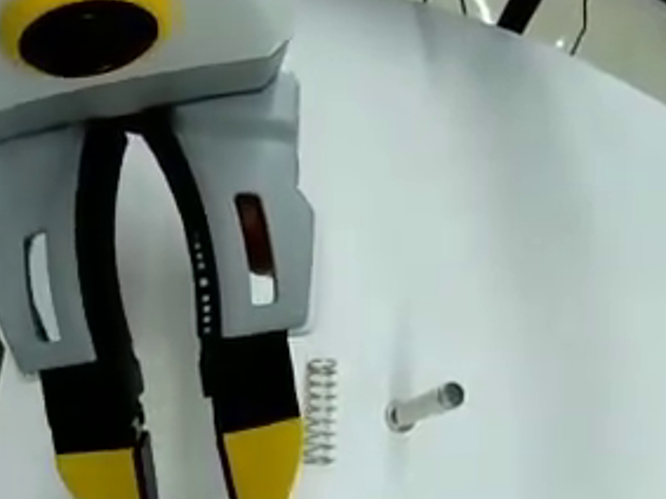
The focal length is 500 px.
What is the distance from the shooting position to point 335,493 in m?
0.222

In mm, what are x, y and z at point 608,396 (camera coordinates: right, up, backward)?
(197, -87, -299)

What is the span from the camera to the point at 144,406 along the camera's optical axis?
0.217 metres

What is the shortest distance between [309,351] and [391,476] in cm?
7.7

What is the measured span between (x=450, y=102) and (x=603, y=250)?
6.50 inches

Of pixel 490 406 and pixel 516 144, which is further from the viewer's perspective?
pixel 516 144

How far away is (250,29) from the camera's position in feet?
0.256

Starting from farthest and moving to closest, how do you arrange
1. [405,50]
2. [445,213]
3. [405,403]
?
[405,50] > [445,213] > [405,403]

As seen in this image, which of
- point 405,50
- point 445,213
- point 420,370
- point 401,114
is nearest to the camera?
point 420,370

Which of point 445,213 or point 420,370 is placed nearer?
point 420,370

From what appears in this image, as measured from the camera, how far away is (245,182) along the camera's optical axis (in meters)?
0.116

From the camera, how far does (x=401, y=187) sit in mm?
325

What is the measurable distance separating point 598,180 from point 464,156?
0.150 meters

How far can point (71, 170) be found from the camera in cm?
10.3

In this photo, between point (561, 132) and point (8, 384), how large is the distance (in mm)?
462

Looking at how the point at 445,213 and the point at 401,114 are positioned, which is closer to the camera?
the point at 445,213

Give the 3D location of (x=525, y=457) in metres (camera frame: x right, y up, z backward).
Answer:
(0.119, -0.112, -0.260)

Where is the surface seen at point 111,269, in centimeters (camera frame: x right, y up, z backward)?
(-5.5, -0.4, -11.6)

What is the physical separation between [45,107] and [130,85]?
19 millimetres

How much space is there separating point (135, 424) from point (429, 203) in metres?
0.253

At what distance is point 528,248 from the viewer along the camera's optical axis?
0.333 m

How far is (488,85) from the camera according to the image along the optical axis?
16.31 inches

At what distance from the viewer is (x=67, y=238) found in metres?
0.103
